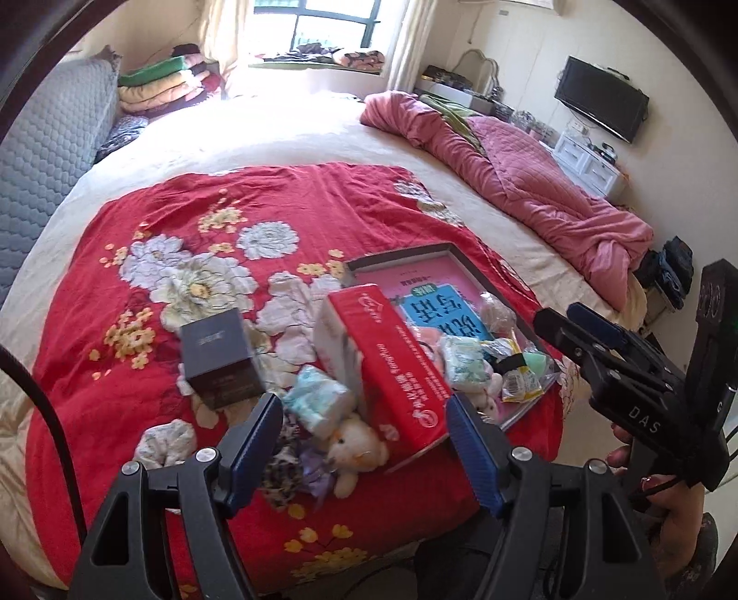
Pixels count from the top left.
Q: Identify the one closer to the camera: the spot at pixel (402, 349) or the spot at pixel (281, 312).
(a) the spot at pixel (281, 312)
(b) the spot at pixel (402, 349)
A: (b)
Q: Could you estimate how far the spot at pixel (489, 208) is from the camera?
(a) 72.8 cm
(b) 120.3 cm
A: (a)
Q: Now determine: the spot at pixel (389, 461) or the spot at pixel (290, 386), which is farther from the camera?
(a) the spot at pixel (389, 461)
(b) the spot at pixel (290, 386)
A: (b)
